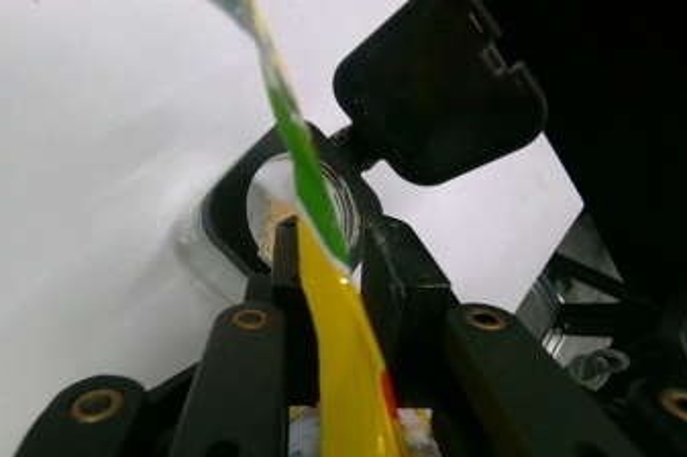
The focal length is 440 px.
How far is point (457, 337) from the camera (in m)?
0.070
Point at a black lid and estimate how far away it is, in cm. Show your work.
Location: (447, 109)
Opposite edges: (365, 143), (497, 52)
Apparent size = √((497 - 365)² + (143 - 52)²) = 160 px
True size ≈ 7.0 cm
Depth = focal length · true size / apparent size = 440 · 7.0 / 160 = 19.2 cm
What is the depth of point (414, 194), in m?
0.341
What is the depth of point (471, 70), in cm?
16.8
